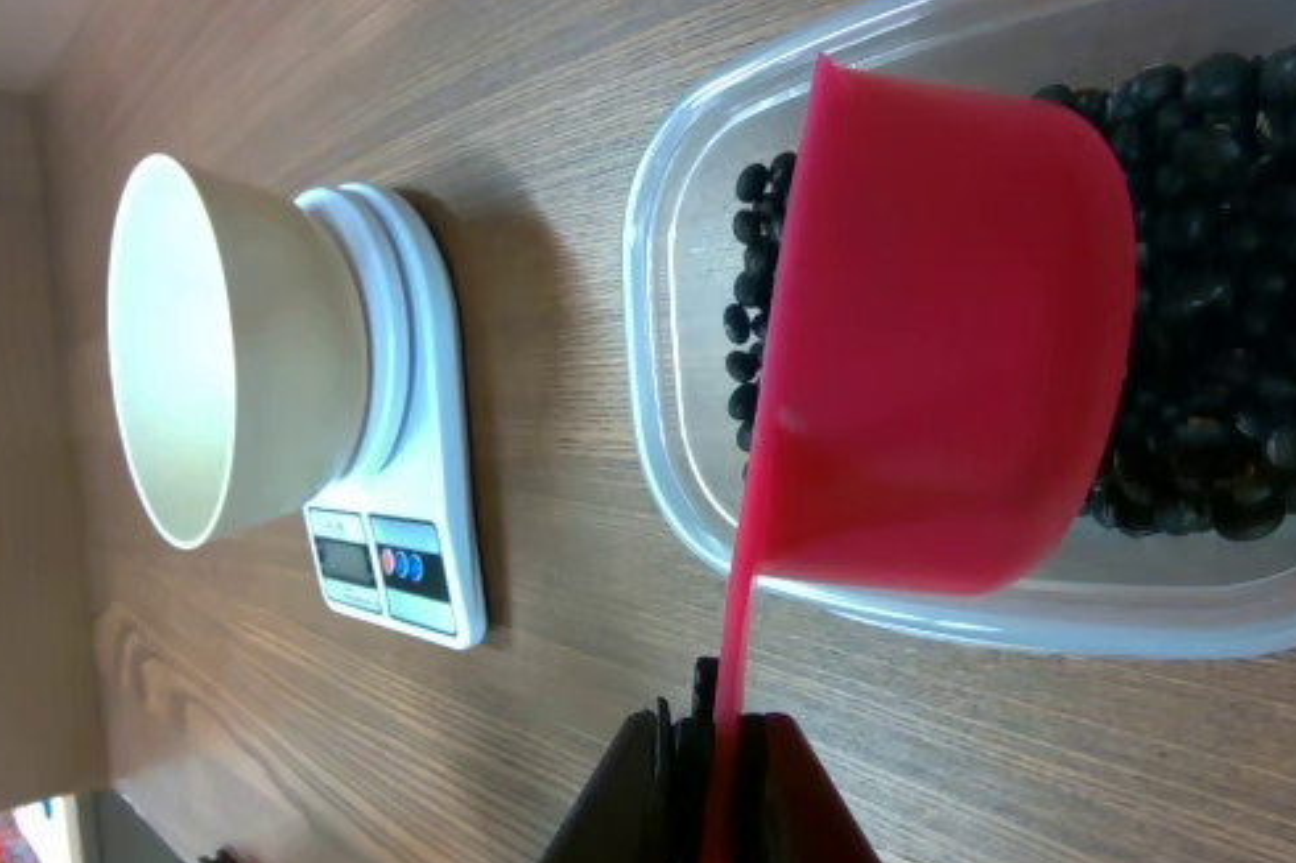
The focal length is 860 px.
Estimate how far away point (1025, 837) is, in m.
0.233
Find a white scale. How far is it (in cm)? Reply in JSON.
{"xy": [391, 531], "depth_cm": 41.4}
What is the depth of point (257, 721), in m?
0.637
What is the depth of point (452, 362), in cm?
38.3
